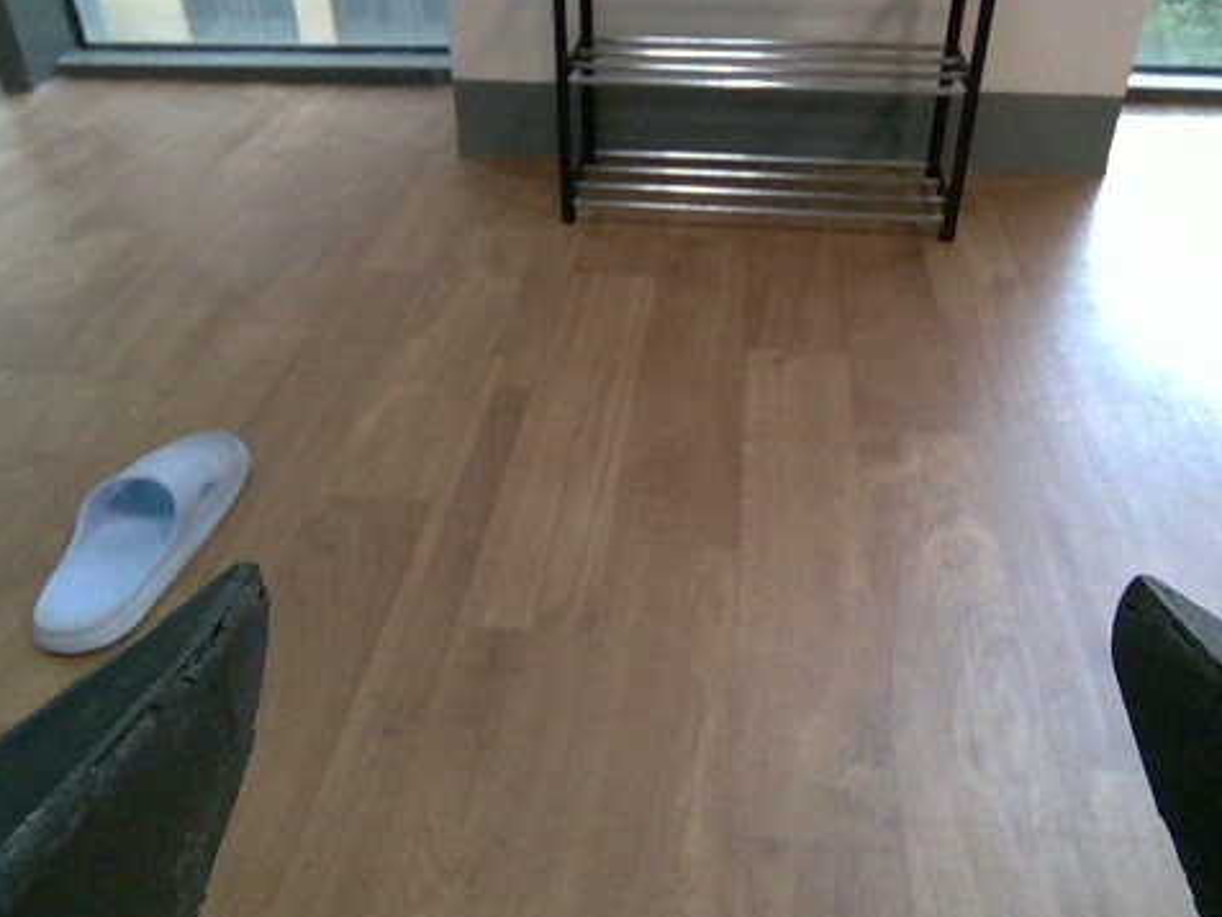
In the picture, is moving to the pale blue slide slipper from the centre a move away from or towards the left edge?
towards
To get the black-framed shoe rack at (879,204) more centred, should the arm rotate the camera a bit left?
no
